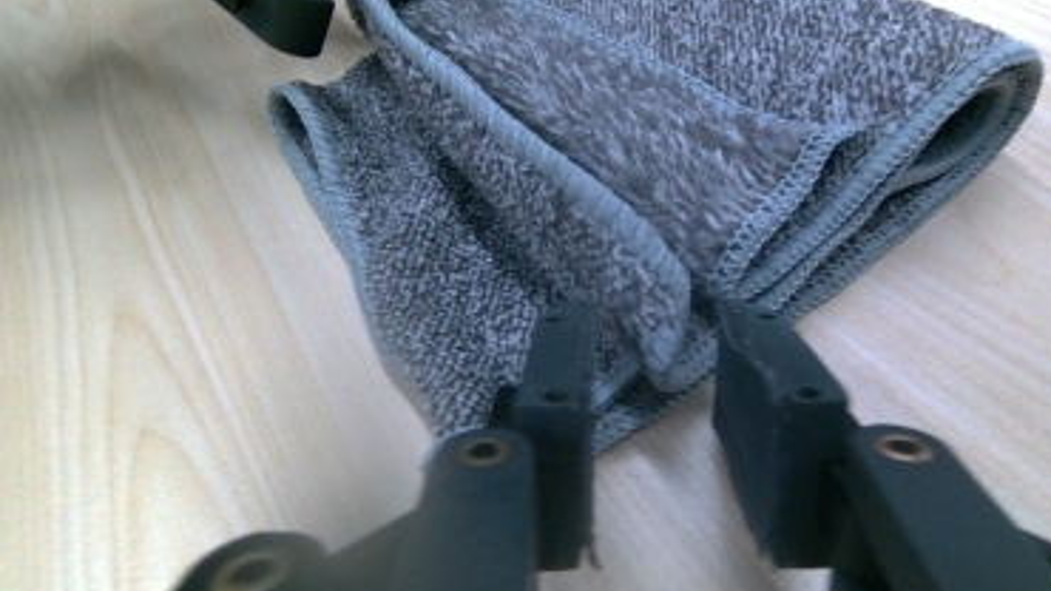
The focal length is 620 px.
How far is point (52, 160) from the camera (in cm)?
20.4
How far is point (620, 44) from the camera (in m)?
0.146
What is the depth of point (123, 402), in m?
0.144
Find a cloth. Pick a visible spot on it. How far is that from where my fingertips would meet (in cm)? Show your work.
Where the fingertips would meet: pixel (649, 362), depth ≈ 11.2 cm
Cloth: pixel (637, 143), depth ≈ 11.8 cm
Ahead = object depth − fingertip depth = 11.8 − 11.2 = 0.6 cm
Right of the fingertips ≈ -0.2 cm
Down from the fingertips ≈ -4.1 cm
Straight-line distance = √(ahead² + right² + down²) = √(0.6² + (-0.2)² + (-4.1)²) = 4.1 cm
